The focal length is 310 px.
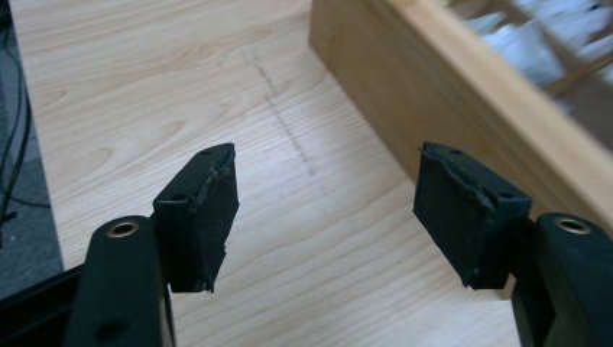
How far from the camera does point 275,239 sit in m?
0.19

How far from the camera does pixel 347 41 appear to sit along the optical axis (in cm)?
20.7

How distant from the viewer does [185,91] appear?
0.758 feet

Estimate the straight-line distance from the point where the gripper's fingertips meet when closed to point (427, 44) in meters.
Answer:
0.09

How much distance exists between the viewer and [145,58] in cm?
24.3

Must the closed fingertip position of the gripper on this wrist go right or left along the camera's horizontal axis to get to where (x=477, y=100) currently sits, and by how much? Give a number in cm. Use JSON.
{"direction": "right", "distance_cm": 6.5}

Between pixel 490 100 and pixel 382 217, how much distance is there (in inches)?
3.66

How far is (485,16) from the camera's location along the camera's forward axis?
187 millimetres

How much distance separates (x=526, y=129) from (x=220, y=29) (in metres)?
0.23

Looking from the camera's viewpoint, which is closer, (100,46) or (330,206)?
(330,206)

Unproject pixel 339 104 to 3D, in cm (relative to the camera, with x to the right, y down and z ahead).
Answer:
(2.4, -5.1, 23.4)

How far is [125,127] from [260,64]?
0.11 meters

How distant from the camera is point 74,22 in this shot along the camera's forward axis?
25.6 cm

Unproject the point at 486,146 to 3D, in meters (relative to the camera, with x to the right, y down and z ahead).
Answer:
(0.083, -0.012, 0.144)

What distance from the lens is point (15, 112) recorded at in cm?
91.9

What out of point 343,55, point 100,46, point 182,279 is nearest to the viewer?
point 182,279

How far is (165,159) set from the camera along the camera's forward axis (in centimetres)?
20.6

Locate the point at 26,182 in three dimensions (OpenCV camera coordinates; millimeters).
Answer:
(-774, 25, 860)

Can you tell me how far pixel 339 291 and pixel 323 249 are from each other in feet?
0.08

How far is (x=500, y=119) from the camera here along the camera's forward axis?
0.431 ft

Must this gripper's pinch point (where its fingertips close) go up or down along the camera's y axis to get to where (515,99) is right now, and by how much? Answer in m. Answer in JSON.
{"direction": "up", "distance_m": 0.034}

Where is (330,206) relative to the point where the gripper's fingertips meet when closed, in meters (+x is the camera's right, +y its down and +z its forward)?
(0.005, 0.018, 0.087)

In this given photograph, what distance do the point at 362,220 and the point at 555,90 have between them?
125mm

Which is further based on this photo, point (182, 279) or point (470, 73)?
point (470, 73)

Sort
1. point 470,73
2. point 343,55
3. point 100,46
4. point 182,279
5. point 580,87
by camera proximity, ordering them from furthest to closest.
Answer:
point 100,46, point 343,55, point 580,87, point 470,73, point 182,279

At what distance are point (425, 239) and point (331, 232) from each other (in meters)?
0.06

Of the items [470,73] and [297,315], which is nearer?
[470,73]
